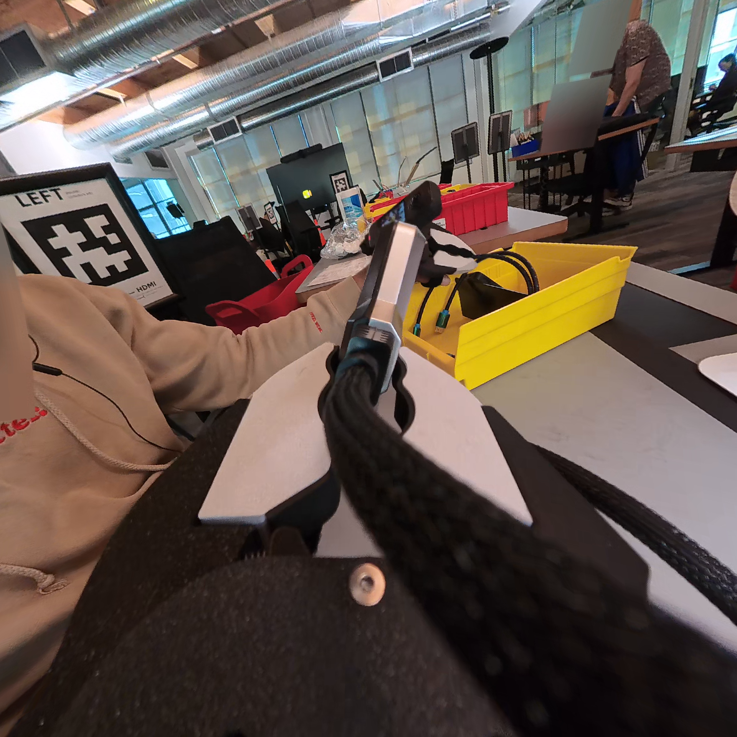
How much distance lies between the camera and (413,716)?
0.124 ft

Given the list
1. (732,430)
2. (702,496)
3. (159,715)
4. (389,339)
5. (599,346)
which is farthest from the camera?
(599,346)

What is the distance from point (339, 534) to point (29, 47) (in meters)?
4.726

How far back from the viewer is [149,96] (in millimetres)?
4376

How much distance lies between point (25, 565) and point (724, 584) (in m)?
0.433

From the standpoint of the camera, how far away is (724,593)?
0.069 metres

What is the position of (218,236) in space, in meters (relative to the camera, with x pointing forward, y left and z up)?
(1.249, 0.604, 0.534)

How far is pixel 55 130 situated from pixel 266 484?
688.6 centimetres

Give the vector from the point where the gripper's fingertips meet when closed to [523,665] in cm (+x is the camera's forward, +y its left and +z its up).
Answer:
(-10.2, -2.2, -4.8)

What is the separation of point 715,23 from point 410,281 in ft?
22.063

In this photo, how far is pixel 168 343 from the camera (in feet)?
1.473

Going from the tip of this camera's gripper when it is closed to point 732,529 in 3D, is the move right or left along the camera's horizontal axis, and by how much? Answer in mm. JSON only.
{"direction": "right", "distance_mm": 252}

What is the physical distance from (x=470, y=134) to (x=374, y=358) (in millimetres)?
3983

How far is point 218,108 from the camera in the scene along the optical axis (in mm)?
4937

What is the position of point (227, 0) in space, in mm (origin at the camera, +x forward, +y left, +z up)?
(2651, 1210, 3151)

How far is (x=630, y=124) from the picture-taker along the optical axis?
99.16 inches

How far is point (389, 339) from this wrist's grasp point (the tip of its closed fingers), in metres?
0.043

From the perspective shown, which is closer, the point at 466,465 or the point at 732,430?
the point at 466,465

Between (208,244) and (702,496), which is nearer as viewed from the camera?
(702,496)

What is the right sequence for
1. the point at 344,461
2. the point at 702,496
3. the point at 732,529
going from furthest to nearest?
the point at 702,496, the point at 732,529, the point at 344,461

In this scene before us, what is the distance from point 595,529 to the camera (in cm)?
6.2

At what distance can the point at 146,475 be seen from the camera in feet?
1.217

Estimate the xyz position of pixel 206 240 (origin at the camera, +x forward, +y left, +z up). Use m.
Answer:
(1.210, 0.633, 0.500)

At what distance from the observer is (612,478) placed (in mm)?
266

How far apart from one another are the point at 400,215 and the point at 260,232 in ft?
14.493

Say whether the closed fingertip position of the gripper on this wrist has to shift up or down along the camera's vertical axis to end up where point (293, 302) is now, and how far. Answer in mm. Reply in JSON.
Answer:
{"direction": "up", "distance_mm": 201}

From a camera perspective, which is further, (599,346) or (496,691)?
(599,346)
